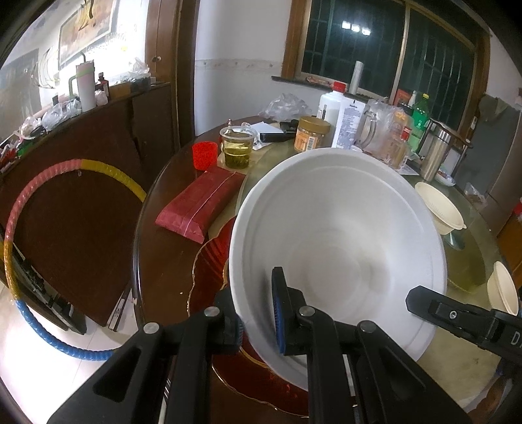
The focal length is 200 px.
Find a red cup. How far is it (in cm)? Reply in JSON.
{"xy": [205, 155], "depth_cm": 38.7}
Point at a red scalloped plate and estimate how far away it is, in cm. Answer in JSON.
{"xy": [209, 261], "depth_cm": 16.3}
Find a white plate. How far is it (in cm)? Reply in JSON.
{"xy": [343, 235], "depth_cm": 15.5}
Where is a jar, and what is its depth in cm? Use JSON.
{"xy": [312, 133], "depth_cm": 38.4}
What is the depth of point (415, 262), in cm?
12.0
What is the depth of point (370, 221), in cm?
14.8
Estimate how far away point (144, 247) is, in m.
0.248
